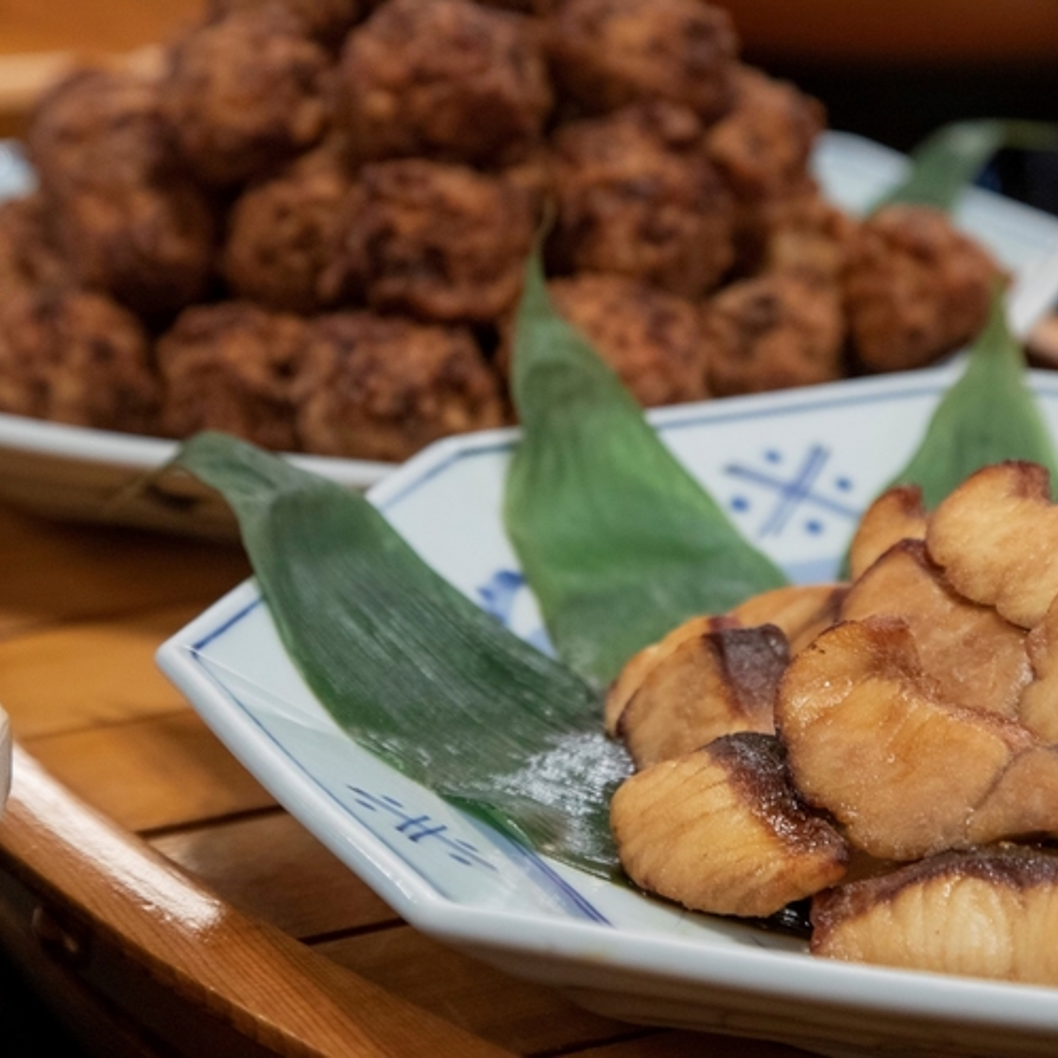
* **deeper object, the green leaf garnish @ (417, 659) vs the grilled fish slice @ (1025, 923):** green leaf garnish
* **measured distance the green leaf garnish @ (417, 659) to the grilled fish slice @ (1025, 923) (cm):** 14.6
